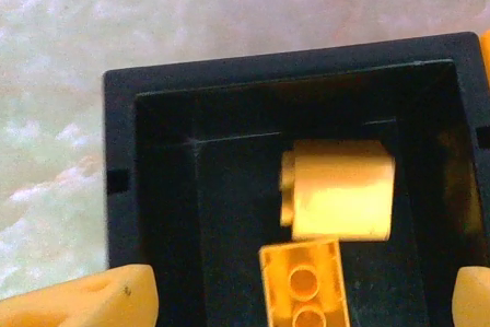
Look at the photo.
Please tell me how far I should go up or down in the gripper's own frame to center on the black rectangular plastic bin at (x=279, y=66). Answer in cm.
2.3 up

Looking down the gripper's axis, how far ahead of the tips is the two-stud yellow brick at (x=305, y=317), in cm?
4.3

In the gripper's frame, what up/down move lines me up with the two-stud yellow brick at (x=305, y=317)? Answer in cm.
7.7 down

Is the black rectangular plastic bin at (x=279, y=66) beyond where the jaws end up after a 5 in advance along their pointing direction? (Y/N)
N.

